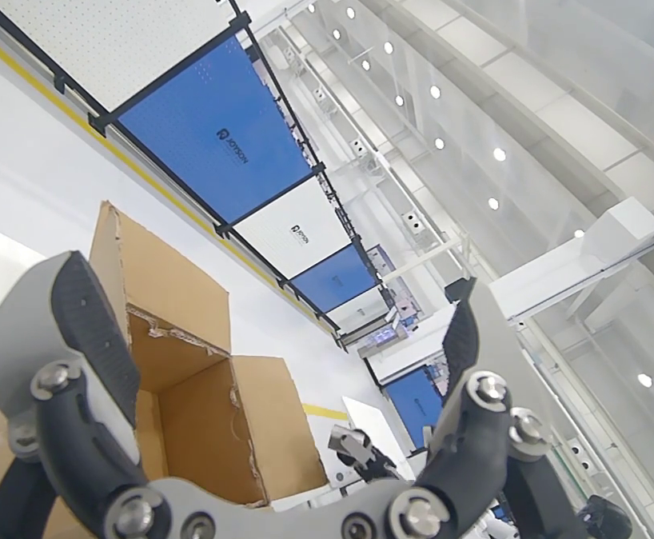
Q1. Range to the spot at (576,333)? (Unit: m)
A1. About 7.442 m.

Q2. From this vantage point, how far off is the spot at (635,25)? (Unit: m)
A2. About 4.318 m.

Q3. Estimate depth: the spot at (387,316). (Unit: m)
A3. About 6.564 m.

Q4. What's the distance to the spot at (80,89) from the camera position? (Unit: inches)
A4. About 81.3 in.

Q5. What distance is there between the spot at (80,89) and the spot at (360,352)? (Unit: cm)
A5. About 577.9 cm.

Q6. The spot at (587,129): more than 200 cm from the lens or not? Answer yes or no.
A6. Yes.

